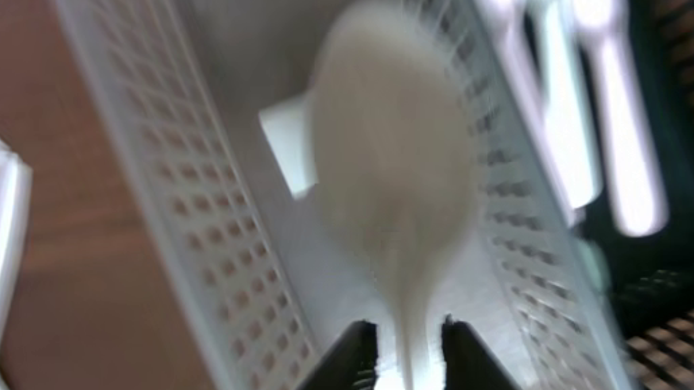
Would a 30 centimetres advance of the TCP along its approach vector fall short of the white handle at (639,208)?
Nope

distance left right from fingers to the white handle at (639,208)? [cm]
Right: 12.8 centimetres

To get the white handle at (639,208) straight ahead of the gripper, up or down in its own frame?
Down

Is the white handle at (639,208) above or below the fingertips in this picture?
Above

